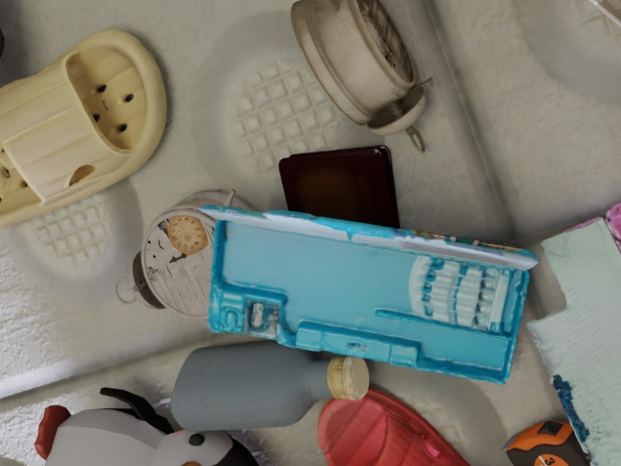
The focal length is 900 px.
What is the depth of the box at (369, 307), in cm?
62.5
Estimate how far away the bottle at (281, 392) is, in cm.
72.0
